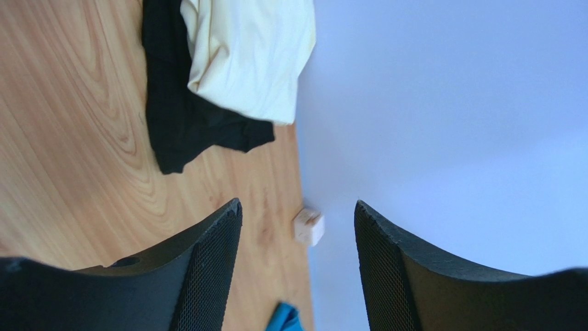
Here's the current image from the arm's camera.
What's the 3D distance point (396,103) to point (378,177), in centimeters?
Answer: 15.4 centimeters.
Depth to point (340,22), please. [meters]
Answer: 0.473 meters.
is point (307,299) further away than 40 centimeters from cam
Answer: Yep.
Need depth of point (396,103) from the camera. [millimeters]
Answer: 498 millimeters.
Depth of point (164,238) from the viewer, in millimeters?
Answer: 363 millimeters.
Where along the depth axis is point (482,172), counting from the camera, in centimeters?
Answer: 49.0 centimeters.
